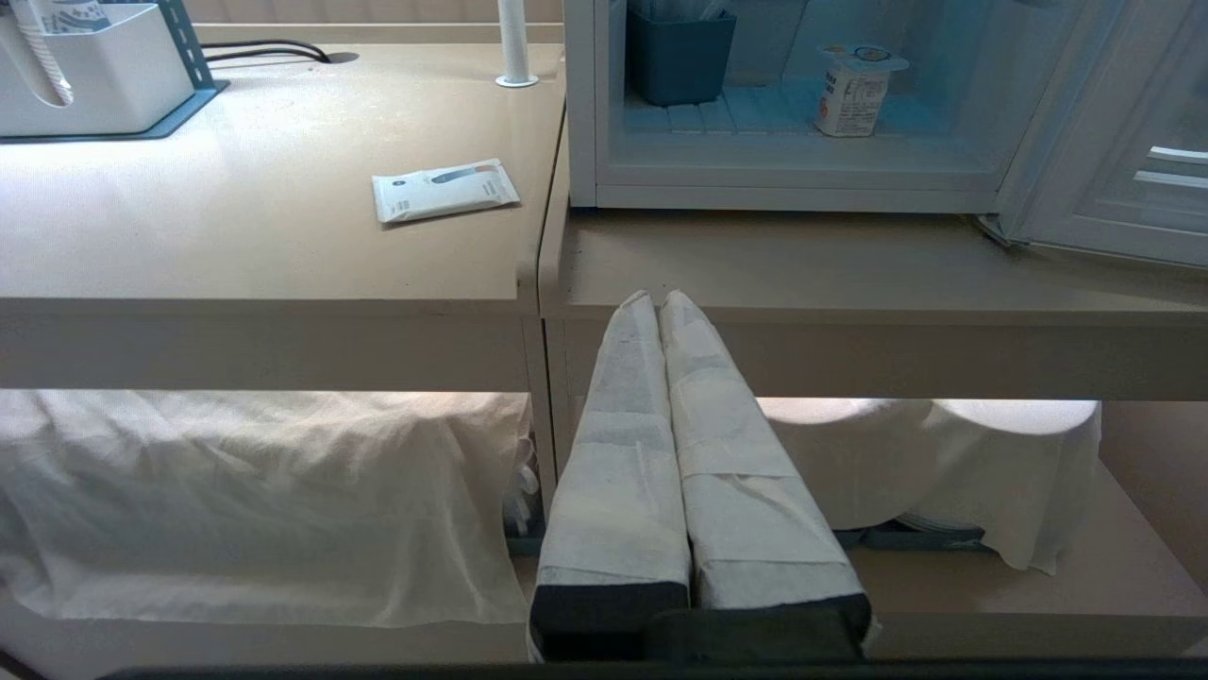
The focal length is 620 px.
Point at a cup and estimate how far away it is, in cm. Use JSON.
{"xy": [853, 87], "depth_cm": 50.7}
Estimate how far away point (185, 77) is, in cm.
75.2
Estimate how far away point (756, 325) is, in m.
0.458
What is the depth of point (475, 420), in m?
0.739
